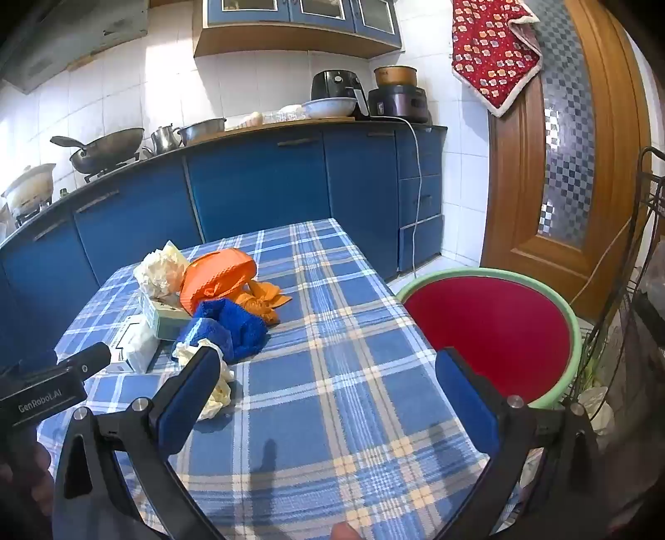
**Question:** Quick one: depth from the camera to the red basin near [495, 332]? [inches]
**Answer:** around 13.6 in

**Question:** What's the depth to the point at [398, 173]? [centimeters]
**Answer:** around 105.2 cm

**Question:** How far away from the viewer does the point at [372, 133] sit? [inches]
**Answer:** around 35.2 in

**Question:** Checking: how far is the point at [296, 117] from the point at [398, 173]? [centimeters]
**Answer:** around 51.1 cm

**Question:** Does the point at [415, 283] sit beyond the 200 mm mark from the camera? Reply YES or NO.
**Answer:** YES

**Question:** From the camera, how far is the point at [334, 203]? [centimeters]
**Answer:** around 92.1 cm

